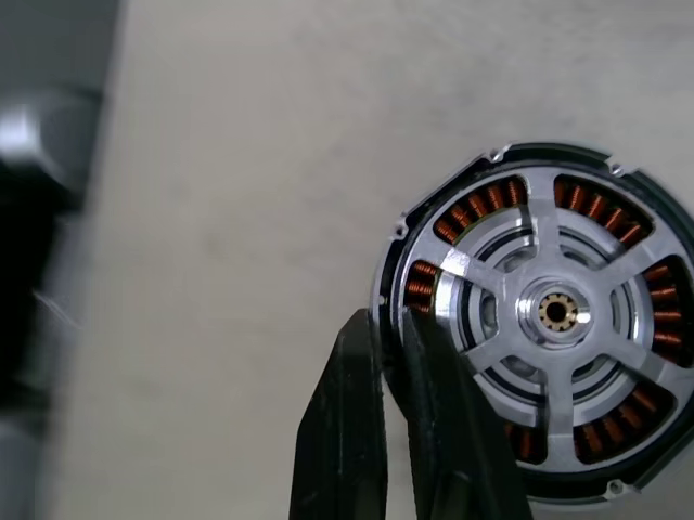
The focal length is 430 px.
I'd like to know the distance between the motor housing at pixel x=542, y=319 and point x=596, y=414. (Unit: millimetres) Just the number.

23

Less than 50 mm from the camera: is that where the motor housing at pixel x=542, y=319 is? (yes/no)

no

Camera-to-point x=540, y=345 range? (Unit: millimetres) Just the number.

91

